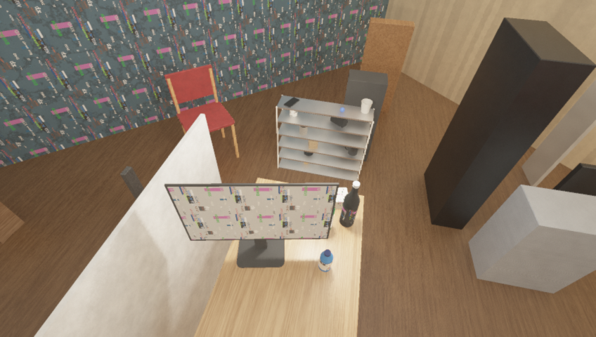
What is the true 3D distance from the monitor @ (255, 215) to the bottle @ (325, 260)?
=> 1.2 feet.
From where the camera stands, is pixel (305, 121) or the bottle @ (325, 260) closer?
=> The bottle @ (325, 260).
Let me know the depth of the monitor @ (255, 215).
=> 3.8 feet.
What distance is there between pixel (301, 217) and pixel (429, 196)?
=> 6.3 feet.
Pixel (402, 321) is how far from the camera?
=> 6.4 feet.
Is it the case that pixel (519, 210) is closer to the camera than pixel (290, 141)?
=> Yes.
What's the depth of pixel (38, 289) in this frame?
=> 6.6 feet.
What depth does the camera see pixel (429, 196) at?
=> 8.7 feet.
